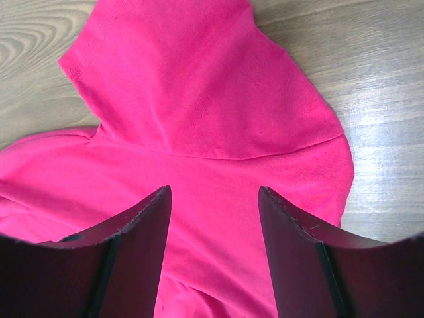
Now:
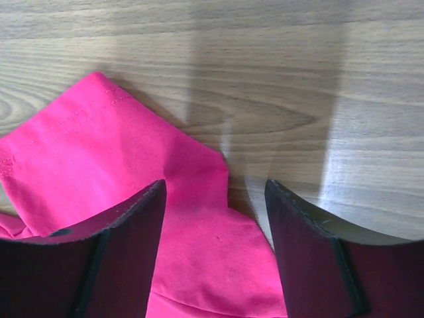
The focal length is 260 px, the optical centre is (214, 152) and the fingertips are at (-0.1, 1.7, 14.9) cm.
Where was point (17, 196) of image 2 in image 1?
[88, 96]
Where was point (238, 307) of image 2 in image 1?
[286, 145]
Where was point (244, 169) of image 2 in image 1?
[266, 2]
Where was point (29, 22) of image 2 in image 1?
out of view
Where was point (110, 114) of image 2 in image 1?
out of view
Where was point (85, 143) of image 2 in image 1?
[130, 21]
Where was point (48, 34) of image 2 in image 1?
out of view
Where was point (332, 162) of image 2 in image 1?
out of view
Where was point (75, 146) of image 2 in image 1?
[122, 28]
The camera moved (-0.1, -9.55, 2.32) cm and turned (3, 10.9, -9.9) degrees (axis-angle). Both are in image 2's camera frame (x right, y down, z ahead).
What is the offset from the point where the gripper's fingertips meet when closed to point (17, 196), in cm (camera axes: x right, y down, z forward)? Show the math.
Match in image 1: (88, 96)
Lens distortion: small
Corrected for the turn = (88, 96) rotated by (-3, -10.9, 9.9) degrees = (35, 77)
Shift in y = 77 - 196 = -119 px
Pixels from centre = 77 - 152 = -75 px
Depth = (focal length * move down - pixels from centre * move ahead) / shift = (260 * (-9.55) - (-75) * 2.32) / (-119) = (-2483 - (-174)) / (-119) = -2309 / (-119) = 19.4 cm
Right of the camera ~ -15.1 cm
Down from the camera ~ 3.5 cm
From the fingertips = (right, down, depth) - fingertips = (-15.1, 3.5, 19.4) - (-0.1, 1.7, 14.9) = (-15.0, 1.8, 4.5) cm
Between the fingers? no
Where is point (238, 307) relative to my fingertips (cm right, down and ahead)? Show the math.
Match in image 1: (286, 145)
Lens distortion: small
Corrected for the turn = (286, 145) rotated by (-3, -10.9, 9.9) degrees = (234, 166)
Shift in y = 166 - 307 = -141 px
Pixels from centre = 166 - 152 = 14 px
Depth = (focal length * move down - pixels from centre * move ahead) / shift = (260 * (-9.55) - 14 * 2.32) / (-141) = (-2483 - 32.48) / (-141) = -2515.48 / (-141) = 17.8 cm
Right of the camera ~ 1.7 cm
Down from the camera ~ 11.0 cm
From the fingertips = (right, down, depth) - fingertips = (1.7, 11.0, 17.8) - (-0.1, 1.7, 14.9) = (1.8, 9.3, 2.9) cm
Between the fingers? no
